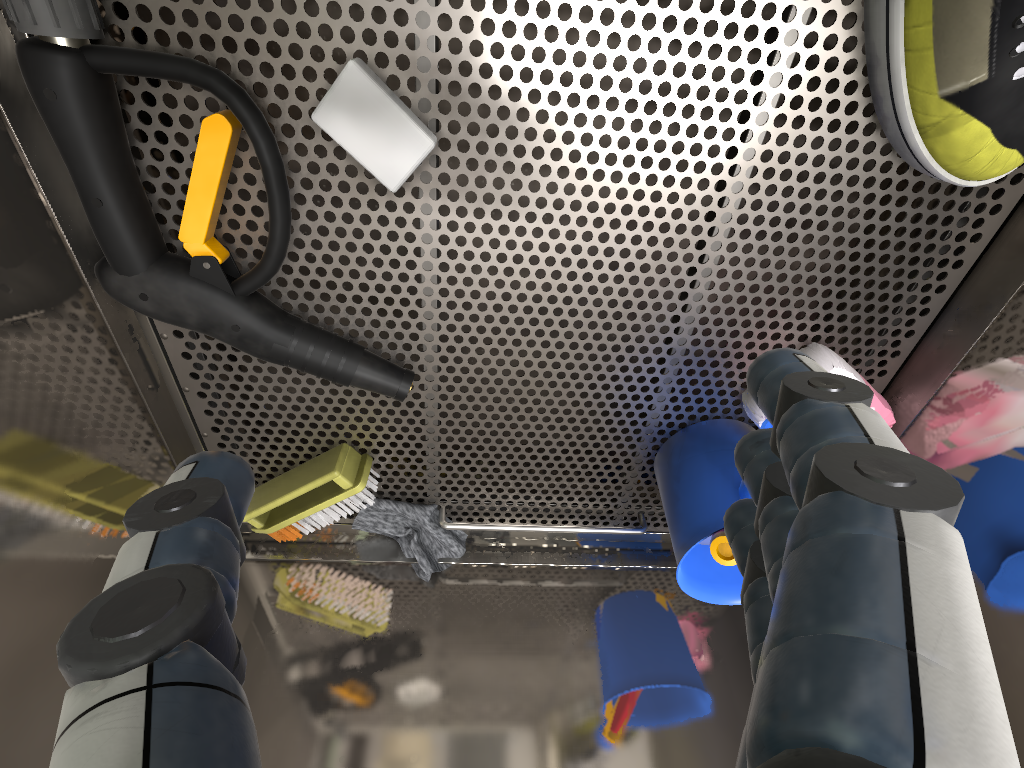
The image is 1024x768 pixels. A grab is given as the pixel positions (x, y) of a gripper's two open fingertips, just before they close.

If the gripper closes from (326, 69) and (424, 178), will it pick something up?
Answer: Yes

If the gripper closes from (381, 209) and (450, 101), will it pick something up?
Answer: Yes

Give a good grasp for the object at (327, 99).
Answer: [[348, 164], [411, 83]]

